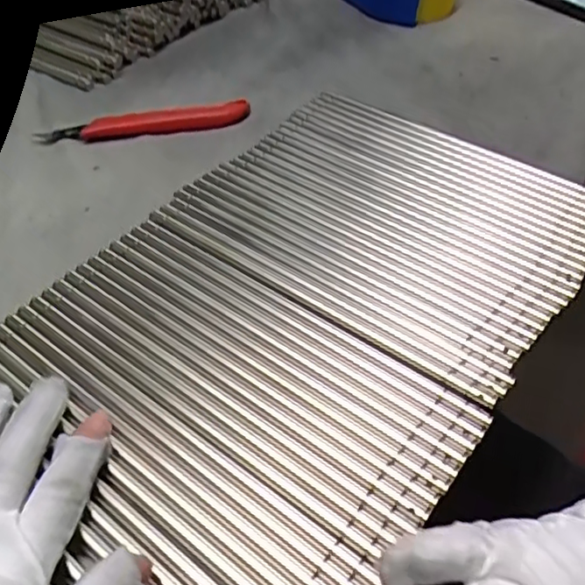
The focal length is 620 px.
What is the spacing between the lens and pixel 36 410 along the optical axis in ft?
0.891

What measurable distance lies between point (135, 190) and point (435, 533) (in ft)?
0.923

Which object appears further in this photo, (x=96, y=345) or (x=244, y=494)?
(x=96, y=345)

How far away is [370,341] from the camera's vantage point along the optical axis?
315mm

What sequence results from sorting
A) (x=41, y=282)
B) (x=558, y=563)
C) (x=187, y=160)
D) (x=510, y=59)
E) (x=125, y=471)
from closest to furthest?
(x=558, y=563), (x=125, y=471), (x=41, y=282), (x=187, y=160), (x=510, y=59)

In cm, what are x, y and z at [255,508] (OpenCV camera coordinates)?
(-1.5, 8.9, 25.6)

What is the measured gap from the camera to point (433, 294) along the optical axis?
0.336 meters

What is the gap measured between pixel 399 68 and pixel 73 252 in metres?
0.288

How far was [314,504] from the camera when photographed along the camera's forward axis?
0.256 m

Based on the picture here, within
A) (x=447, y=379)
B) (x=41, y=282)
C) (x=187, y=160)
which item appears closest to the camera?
(x=447, y=379)

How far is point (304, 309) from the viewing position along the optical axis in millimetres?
330

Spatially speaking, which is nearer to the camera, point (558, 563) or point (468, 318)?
point (558, 563)

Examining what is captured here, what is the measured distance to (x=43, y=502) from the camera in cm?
23.8

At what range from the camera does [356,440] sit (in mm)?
275

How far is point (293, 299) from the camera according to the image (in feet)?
1.097

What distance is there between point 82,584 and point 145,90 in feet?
1.266

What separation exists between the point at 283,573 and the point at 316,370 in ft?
0.314

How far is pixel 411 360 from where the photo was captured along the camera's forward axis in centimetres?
30.6

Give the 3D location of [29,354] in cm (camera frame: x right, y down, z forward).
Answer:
(-13.3, 3.1, 31.1)

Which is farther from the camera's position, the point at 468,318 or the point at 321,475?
the point at 468,318

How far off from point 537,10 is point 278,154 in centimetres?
34.1

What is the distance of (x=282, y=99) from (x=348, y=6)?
188 millimetres

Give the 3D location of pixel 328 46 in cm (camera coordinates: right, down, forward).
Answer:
(3.2, -21.7, 54.7)
